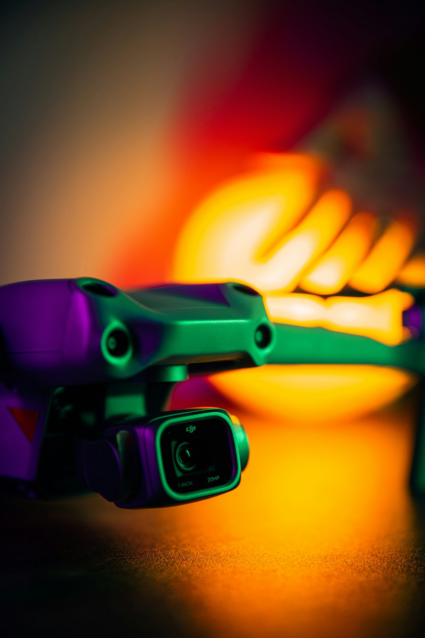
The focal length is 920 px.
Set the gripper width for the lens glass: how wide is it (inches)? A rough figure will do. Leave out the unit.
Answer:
1
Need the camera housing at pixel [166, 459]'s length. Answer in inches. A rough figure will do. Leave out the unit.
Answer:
2
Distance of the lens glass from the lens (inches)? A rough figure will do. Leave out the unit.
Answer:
11
